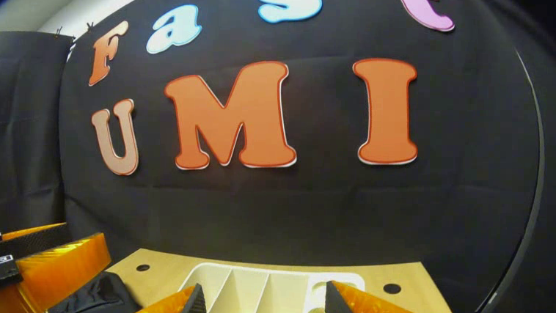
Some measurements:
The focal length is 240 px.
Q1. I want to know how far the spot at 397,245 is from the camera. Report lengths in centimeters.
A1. 57.5 cm.

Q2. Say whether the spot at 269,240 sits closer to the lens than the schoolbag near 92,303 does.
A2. No.

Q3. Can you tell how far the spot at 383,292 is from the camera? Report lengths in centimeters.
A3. 47.8 cm.

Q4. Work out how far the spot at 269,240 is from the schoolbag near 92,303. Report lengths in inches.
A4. 21.4 in.

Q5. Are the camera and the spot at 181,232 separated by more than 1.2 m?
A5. No.

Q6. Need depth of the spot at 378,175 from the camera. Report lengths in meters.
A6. 0.545 m.

